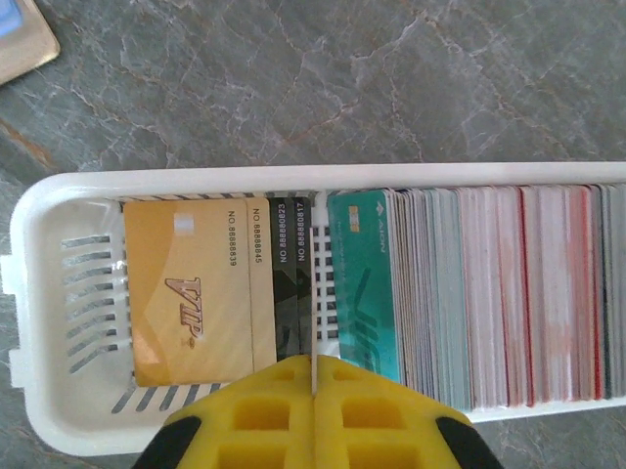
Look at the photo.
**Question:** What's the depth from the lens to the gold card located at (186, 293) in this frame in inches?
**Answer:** 6.8

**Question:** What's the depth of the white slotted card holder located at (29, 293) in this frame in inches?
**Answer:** 5.4

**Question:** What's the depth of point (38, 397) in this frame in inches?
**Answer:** 5.5

